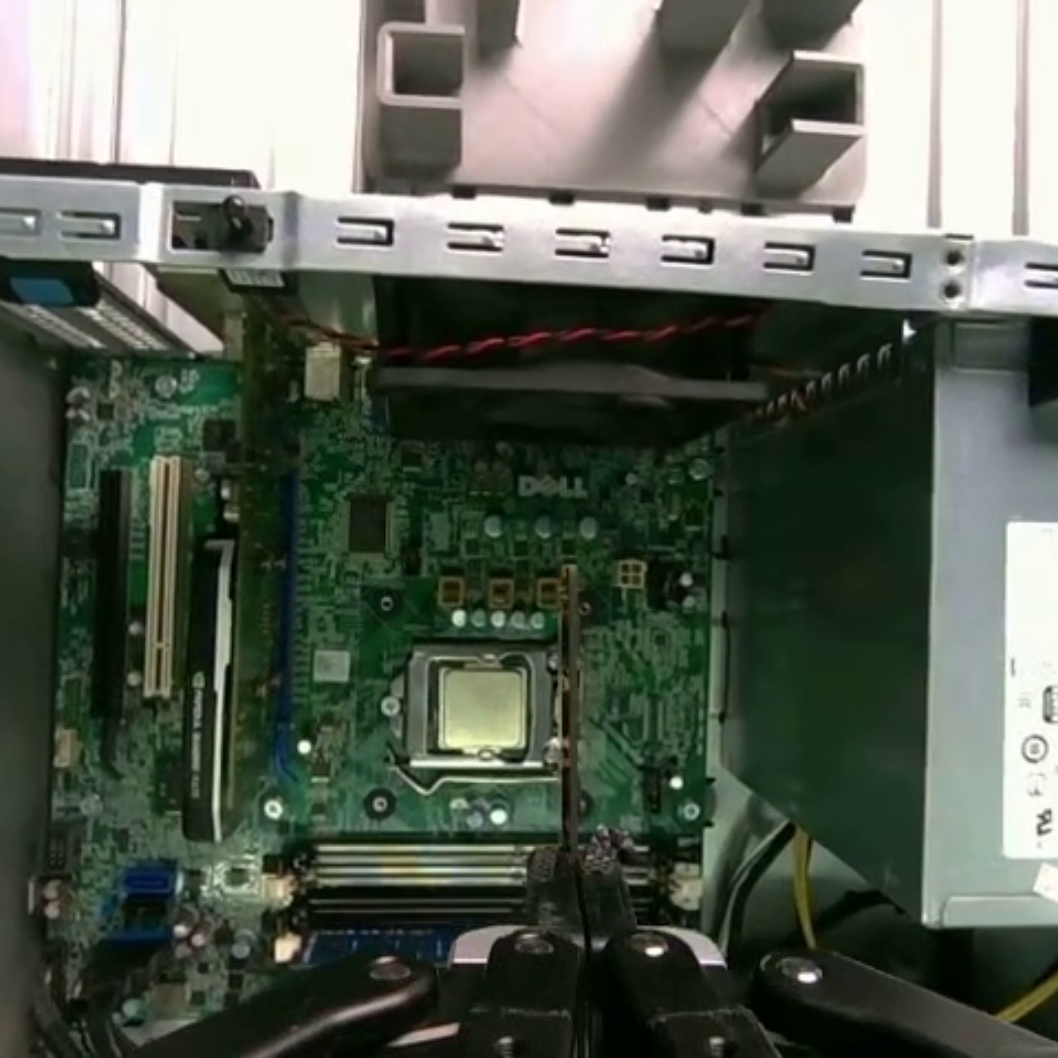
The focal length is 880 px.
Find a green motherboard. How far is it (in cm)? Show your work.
Position in the image: (314, 600)
Endpoints: (58, 659), (707, 695)
Span in pixels = √((707 - 58)² + (695 - 659)²) = 650 px
Real span ≈ 24.3 cm
Distance = focal length × real span / span in pixels = 880 × 24.3 / 650 = 32.9 cm
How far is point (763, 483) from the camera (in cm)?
31.0
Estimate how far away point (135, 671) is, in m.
0.31
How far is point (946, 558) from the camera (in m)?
0.20
